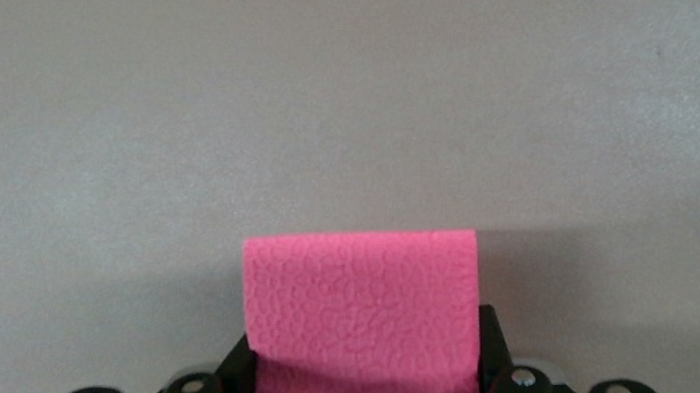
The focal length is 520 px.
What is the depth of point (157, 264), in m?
0.206
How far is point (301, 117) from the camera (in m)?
0.200
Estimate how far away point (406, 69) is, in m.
0.193
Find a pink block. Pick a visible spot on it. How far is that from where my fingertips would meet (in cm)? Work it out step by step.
Where the fingertips would meet: pixel (377, 327), depth ≈ 16.4 cm
Pink block: pixel (362, 324), depth ≈ 11.9 cm
Ahead = object depth - fingertip depth = 11.9 - 16.4 = -4.5 cm
Right of the fingertips ≈ -0.1 cm
Down from the fingertips ≈ -1.7 cm
Distance = sqrt(ahead^2 + right^2 + down^2) = sqrt((-4.5)^2 + (-0.1)^2 + (-1.7)^2) = 4.8 cm
